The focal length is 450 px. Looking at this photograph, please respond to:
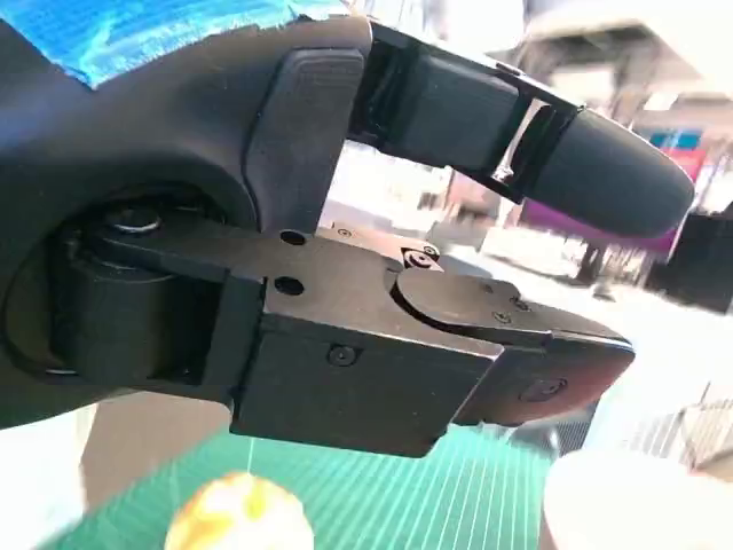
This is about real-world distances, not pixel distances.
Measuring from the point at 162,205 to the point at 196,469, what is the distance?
12.13 inches

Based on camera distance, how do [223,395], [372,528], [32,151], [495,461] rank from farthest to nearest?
[495,461] > [372,528] > [223,395] > [32,151]

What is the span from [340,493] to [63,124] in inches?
13.18

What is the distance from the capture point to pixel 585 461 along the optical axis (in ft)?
0.858

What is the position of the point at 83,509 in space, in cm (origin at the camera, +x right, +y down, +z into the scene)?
(-16.6, 13.7, 26.2)

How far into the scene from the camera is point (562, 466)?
0.249 metres

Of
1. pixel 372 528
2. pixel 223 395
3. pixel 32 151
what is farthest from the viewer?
pixel 372 528

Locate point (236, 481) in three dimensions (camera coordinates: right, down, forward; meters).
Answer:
(-0.073, 0.115, 0.252)

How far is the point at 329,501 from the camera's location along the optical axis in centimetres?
32.2

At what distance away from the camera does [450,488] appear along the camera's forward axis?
0.372 meters

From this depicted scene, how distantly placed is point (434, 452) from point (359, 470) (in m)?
0.090

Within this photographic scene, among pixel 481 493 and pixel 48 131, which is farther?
pixel 481 493

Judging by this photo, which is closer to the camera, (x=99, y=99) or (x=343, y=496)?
(x=99, y=99)

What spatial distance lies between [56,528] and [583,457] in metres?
0.301

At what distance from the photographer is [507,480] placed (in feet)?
1.326

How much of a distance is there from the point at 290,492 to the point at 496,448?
0.230 m

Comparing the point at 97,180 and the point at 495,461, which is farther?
the point at 495,461

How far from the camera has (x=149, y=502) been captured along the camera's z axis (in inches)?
11.01

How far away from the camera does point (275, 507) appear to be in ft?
0.816

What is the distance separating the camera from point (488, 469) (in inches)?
16.27

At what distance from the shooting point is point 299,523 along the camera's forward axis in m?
0.257

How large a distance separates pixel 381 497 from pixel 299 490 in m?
0.064

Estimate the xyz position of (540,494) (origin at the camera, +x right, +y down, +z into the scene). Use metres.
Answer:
(0.155, 0.192, 0.395)
